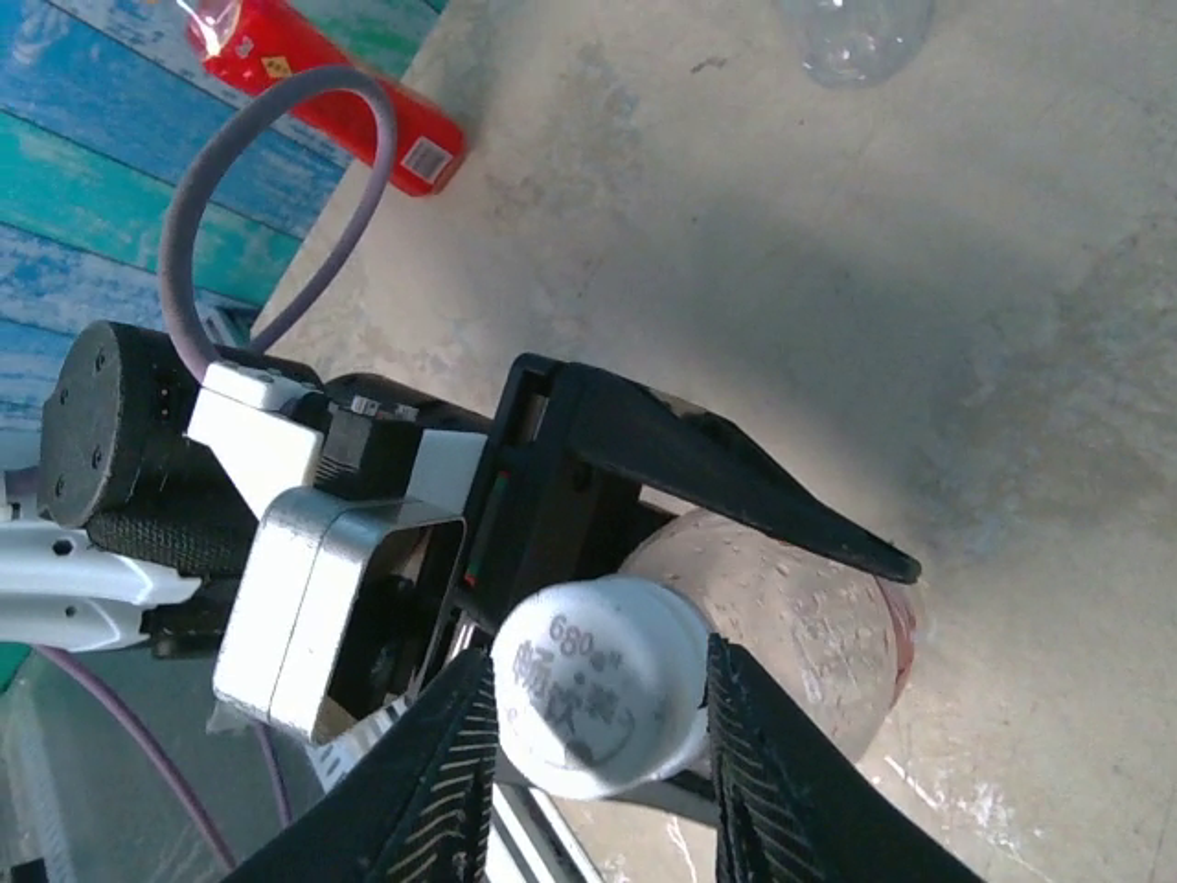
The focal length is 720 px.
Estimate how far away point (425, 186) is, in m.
0.518
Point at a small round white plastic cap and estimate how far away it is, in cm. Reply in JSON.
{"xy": [602, 657], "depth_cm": 9.8}
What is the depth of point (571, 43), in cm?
48.2
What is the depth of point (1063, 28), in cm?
31.8
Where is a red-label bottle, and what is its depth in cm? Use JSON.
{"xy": [251, 45], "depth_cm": 38.9}
